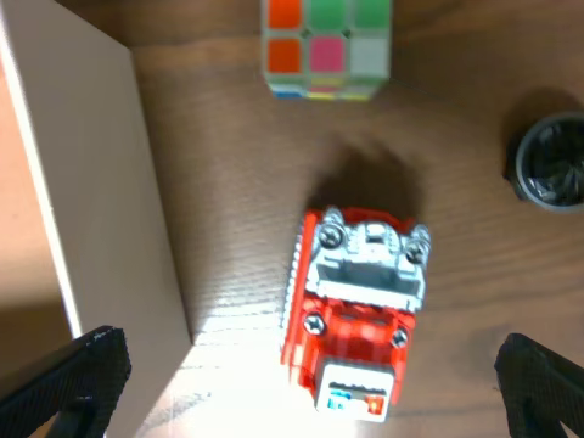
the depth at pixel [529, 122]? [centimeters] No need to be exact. around 23 cm
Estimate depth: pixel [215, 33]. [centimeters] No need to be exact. around 23 cm
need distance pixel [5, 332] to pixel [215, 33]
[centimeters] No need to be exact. around 22 cm
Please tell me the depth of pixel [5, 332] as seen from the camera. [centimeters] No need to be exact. around 25 cm
